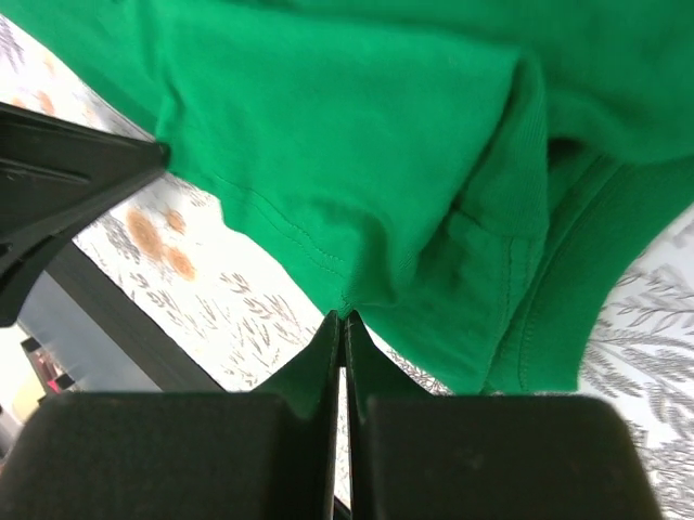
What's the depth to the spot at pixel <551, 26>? 10.2 centimetres
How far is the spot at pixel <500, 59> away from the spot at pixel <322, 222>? 9.3 centimetres
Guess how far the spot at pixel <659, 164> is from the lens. 10.6 centimetres
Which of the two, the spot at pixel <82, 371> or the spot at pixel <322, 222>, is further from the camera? the spot at pixel <82, 371>
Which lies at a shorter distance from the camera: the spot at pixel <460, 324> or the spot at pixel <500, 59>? the spot at pixel <500, 59>
